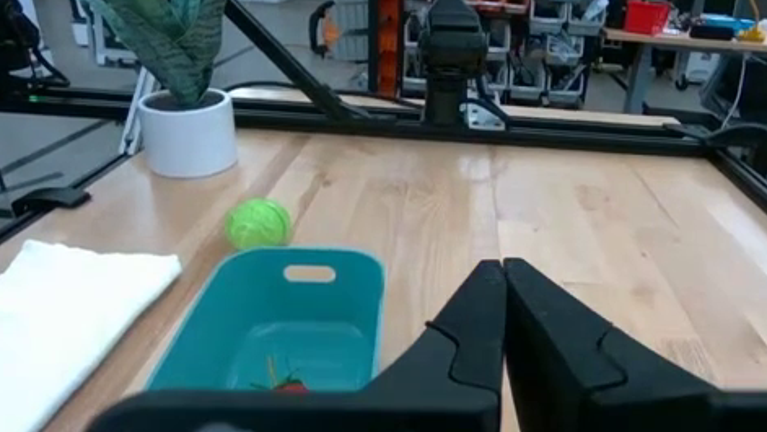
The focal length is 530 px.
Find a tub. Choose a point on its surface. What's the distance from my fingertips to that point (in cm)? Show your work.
Where the fingertips would meet: pixel (500, 281), depth ~ 10.9 cm
Tub: pixel (276, 321), depth ~ 37.2 cm
Forward = object depth - fingertip depth = 37.2 - 10.9 = 26.3 cm
Right of the fingertips ~ -13.3 cm
Down from the fingertips ~ 7.4 cm
Total distance = sqrt(forward**2 + right**2 + down**2) = sqrt(26.3**2 + (-13.3)**2 + 7.4**2) = 30.4 cm
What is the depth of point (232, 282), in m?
0.349
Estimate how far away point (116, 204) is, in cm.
51.6
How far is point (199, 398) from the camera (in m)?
0.034
